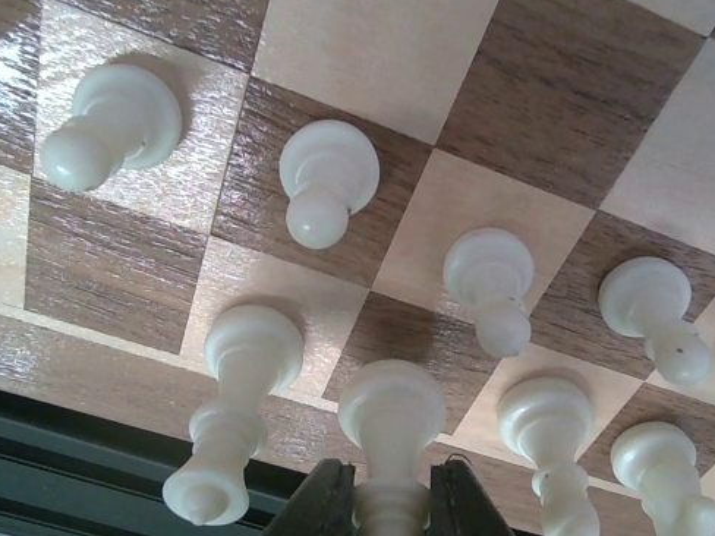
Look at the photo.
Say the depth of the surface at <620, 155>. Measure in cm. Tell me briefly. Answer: The distance from the camera to the surface at <620, 155> is 9.2cm.
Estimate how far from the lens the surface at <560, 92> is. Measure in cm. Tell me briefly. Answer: The surface at <560, 92> appears at a camera distance of 8.7cm.
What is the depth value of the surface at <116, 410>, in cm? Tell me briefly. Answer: The surface at <116, 410> sits 12.9cm from the camera.
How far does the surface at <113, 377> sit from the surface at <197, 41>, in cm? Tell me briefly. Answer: The distance of the surface at <197, 41> from the surface at <113, 377> is about 7.3cm.
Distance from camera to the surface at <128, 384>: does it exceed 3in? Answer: Yep.
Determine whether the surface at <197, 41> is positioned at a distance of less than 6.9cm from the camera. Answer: Nope.
